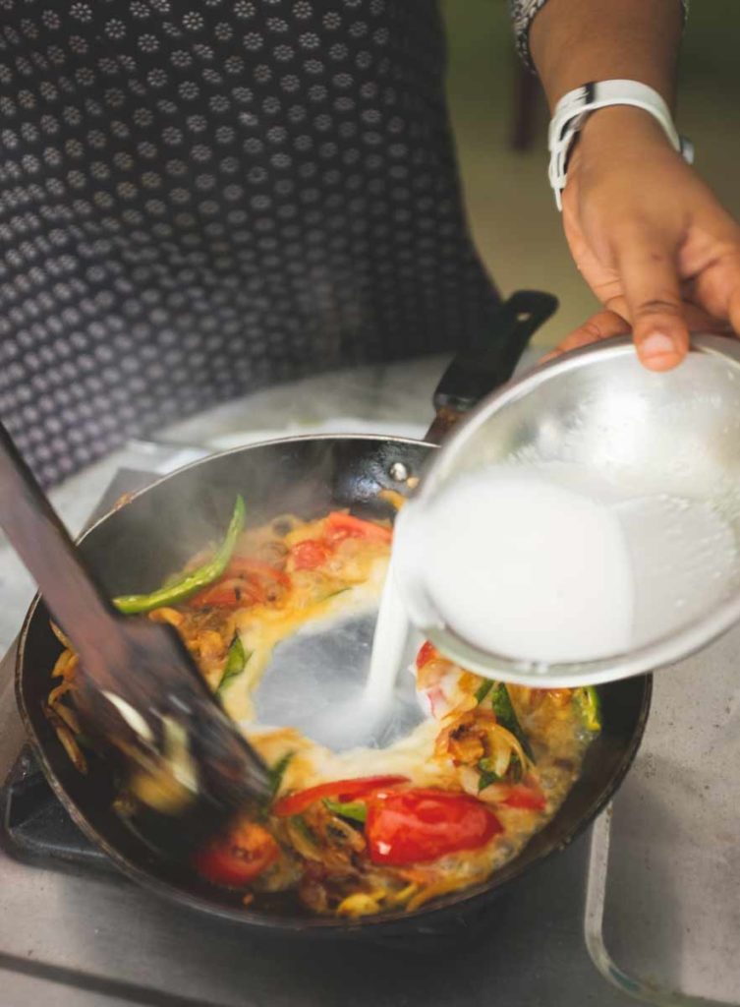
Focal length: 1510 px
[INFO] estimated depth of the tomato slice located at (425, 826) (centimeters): 60
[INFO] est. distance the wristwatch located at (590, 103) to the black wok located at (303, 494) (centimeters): 23
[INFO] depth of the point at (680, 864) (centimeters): 63
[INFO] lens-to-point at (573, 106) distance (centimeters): 66
